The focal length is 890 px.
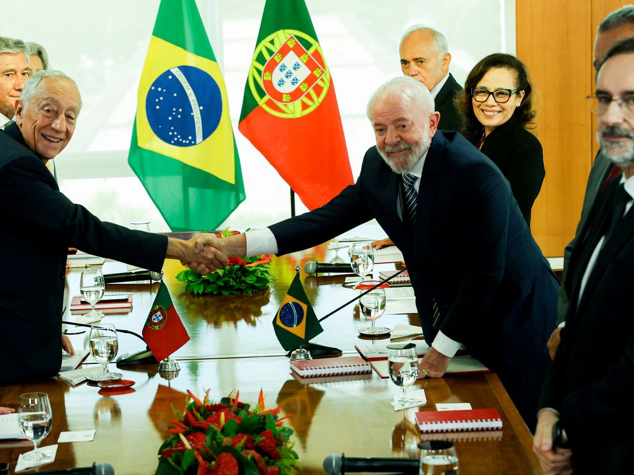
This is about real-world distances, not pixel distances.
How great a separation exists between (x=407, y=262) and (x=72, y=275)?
1.89m

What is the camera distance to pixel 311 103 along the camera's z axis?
246 inches

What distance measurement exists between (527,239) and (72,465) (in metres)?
1.76

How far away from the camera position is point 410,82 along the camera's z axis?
2949 mm

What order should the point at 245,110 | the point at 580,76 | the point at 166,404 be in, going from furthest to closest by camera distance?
1. the point at 580,76
2. the point at 245,110
3. the point at 166,404

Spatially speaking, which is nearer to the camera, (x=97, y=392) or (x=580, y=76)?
(x=97, y=392)

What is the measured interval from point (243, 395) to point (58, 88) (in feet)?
4.15

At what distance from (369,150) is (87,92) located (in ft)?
15.7

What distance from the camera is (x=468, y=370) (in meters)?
2.57

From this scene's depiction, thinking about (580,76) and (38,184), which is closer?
(38,184)

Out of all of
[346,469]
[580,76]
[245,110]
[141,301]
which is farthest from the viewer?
[580,76]

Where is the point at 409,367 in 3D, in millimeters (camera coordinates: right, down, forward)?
(233, 329, 2273)

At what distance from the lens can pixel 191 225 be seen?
20.2 ft

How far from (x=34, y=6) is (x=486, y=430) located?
6.41 metres

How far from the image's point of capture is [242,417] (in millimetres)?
1802

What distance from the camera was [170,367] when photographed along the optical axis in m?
2.65

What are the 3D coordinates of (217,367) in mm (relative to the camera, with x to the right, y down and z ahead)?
(-301, 392, 2676)

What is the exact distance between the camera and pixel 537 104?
4.86 metres

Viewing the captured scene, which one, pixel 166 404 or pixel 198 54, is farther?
pixel 198 54

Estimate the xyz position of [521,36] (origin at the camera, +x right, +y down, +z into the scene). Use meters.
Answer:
(1.66, -1.63, 7.33)

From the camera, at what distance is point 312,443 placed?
206 cm

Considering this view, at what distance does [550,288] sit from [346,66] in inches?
191

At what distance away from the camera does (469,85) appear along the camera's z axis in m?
4.81
